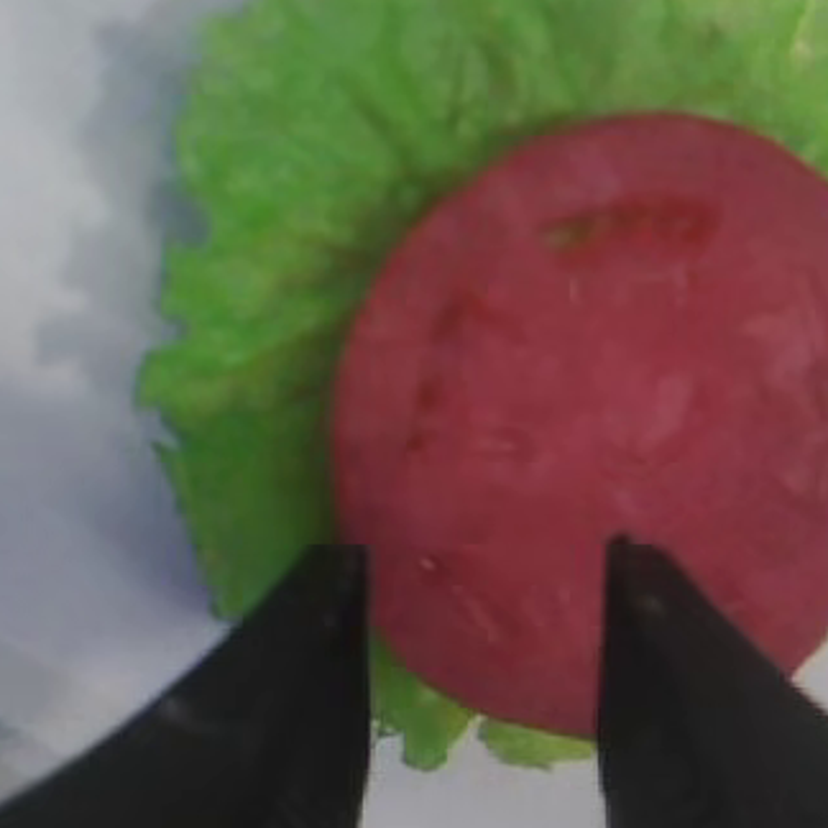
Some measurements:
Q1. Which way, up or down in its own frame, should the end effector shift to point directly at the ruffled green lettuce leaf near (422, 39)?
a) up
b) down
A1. a)

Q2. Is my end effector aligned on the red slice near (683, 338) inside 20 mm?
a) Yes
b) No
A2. b)

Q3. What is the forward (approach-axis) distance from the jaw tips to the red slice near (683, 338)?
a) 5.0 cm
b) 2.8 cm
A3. b)

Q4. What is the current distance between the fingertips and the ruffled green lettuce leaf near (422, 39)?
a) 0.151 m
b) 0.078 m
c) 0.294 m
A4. b)

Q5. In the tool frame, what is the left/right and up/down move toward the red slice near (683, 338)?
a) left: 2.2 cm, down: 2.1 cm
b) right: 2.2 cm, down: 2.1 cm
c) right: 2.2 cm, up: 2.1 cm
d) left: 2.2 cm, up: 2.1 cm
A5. c)

